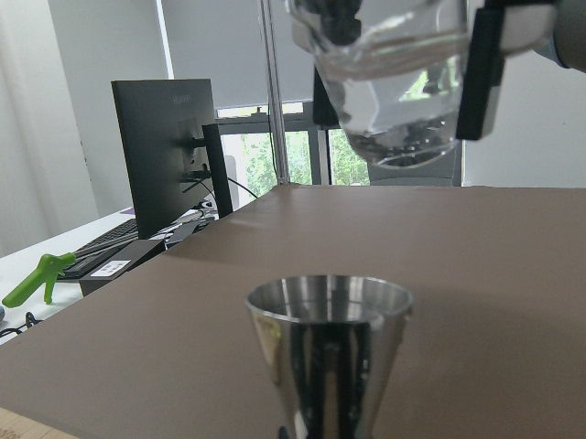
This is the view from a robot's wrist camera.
camera to the spot at pixel (150, 188) distance pls
a) 90 cm b) 172 cm
a
camera to the spot at pixel (232, 213) distance pls
a) 71 cm b) 111 cm c) 174 cm d) 271 cm
b
camera to the spot at pixel (128, 168) distance pls
a) 166 cm b) 328 cm c) 84 cm
c
camera to the spot at pixel (522, 49) distance pls
a) 12 cm b) 7 cm c) 4 cm d) 23 cm
a
camera to the spot at pixel (325, 44) distance pls
a) 13 cm b) 7 cm c) 24 cm
a
camera to the spot at pixel (448, 415) distance pls
a) 20 cm b) 28 cm c) 57 cm d) 40 cm
d
